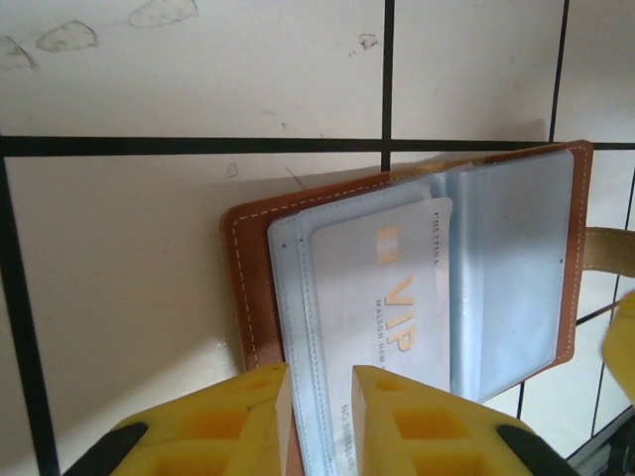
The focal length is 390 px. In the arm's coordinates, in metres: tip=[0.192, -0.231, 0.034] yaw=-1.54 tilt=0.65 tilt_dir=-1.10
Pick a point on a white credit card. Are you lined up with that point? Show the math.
White credit card: at (380, 263)
Where the gripper would land if lowered vertically: (287, 356)
Error right in the picture ≈ 0.032 m
Error up in the picture ≈ 0.021 m
Picture right, in the arm's axes = (cos(yaw), sin(yaw)) = (cos(-1.54), sin(-1.54)) = (0.031, -1.000)
Picture up, in the arm's axes = (-sin(yaw), cos(yaw)) = (1.000, 0.031)
Move = error right * picture right + error up * picture up = 0.032 * (0.031, -1.000) + 0.021 * (1.000, 0.031) = (0.022, -0.031) m
Goal = tip + move = (0.192, -0.231) + (0.022, -0.031) = (0.214, -0.262) m
Length of the move = sqrt(0.022^2 + (-0.031)^2) = 0.038 m
Lined up (within 0.02 m)? 0.038 >= 0.02, so no
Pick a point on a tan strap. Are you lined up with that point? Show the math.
Tan strap: at (609, 247)
Where the gripper would land if lowered vertically: (287, 356)
Error right in the picture ≈ 0.156 m
Error up in the picture ≈ 0.014 m
Picture right, in the arm's axes = (cos(yaw), sin(yaw)) = (cos(-1.54), sin(-1.54)) = (0.031, -1.000)
Picture up, in the arm's axes = (-sin(yaw), cos(yaw)) = (1.000, 0.031)
Move = error right * picture right + error up * picture up = 0.156 * (0.031, -1.000) + 0.014 * (1.000, 0.031) = (0.019, -0.156) m
Goal = tip + move = (0.192, -0.231) + (0.019, -0.156) = (0.211, -0.387) m
Length of the move = sqrt(0.019^2 + (-0.156)^2) = 0.157 m
Lined up (within 0.02 m)? 0.157 >= 0.02, so no
